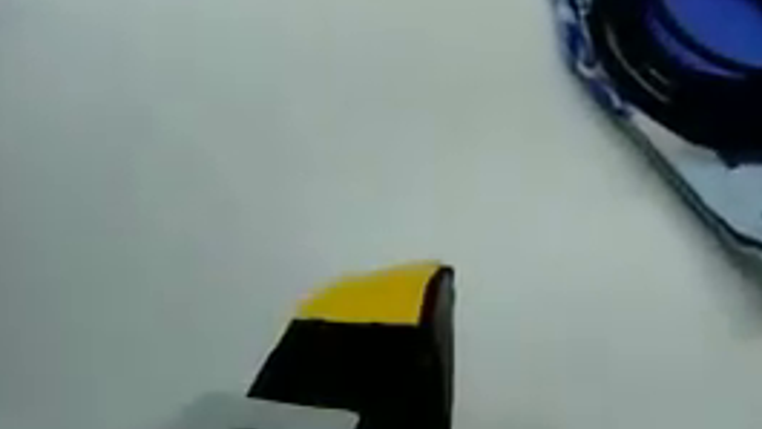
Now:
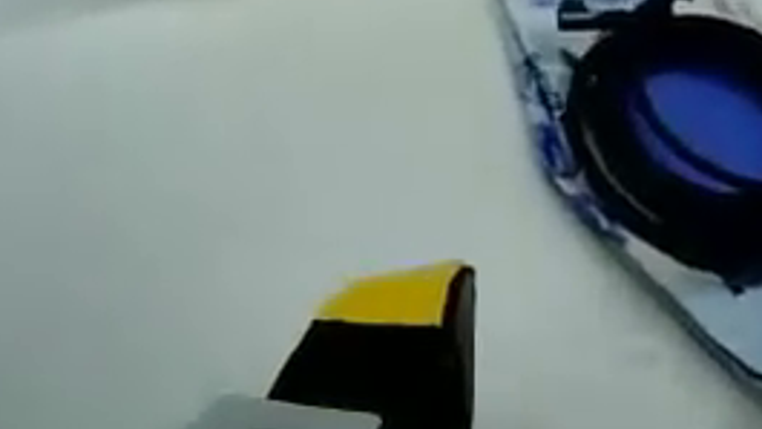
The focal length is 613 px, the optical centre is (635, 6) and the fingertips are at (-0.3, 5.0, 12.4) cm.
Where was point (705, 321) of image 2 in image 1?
[703, 191]
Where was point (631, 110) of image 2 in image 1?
[649, 15]
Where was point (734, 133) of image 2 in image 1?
[742, 31]
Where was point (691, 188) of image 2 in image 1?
[700, 75]
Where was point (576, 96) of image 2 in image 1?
[599, 0]
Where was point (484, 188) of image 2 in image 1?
[513, 82]
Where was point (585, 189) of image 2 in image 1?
[602, 74]
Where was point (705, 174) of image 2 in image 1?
[714, 64]
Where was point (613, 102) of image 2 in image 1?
[633, 9]
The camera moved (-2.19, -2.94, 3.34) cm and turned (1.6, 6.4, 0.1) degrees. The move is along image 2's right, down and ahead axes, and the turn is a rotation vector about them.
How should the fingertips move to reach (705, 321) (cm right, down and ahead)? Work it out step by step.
In image 1: (703, 191)
Lens distortion: too large to triangulate
Estimated depth: about 17.5 cm
Right of the camera: about 2.2 cm
Down from the camera: about 9.9 cm
From the fingertips = (right, down, depth) - fingertips = (2.2, 9.9, 17.5) - (-0.3, 5.0, 12.4) = (2.5, 4.9, 5.1) cm
Is that point where the fingertips would close? no
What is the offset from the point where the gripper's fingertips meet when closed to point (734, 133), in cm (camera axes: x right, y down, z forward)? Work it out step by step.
In image 1: (742, 31)
Lens distortion: small
Corrected for the turn = (742, 31) rotated by (-1.6, -6.4, -0.1) degrees = (673, 48)
Parallax in y = 48 - 133 = -85 px
Pixels from centre = 48 - 6 = 42 px
Depth = (focal length * move down - pixels from centre * move ahead) / parallax = (613 * (-2.94) - 42 * 3.34) / (-85) = (-1802.22 - 140.28) / (-85) = -1942.5 / (-85) = 22.9 cm
Right of the camera = (x - centre x) * depth / focal length = (734 - 635) * 22.9 / 613 = 3.7 cm
Down from the camera = (y - centre y) * depth / focal length = (133 - 6) * 22.9 / 613 = 4.7 cm
From the fingertips = (right, down, depth) - fingertips = (3.7, 4.7, 22.9) - (-0.3, 5.0, 12.4) = (4.0, -0.3, 10.5) cm
Is that point where the fingertips would close? no
